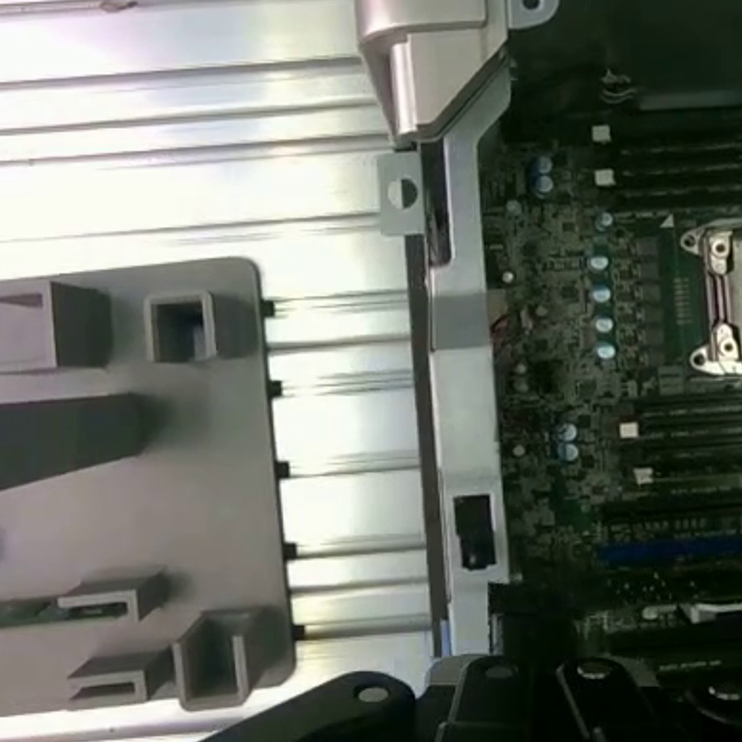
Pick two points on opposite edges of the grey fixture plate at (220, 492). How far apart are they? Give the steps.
Real size: about 19.4 cm
Edges: (55, 277), (86, 710)
Size in pixels = sqrt((86 - 55)^2 + (710 - 277)^2) = 434 px
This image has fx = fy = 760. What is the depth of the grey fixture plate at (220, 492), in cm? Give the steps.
Depth = focal length * real size / size in pixels = 760 * 19.4 / 434 = 34.0 cm
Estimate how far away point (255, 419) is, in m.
0.36
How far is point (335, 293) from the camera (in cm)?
37.3
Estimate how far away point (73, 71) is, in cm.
37.4
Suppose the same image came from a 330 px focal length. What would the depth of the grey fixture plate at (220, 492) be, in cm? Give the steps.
Depth = focal length * real size / size in pixels = 330 * 19.4 / 434 = 14.8 cm
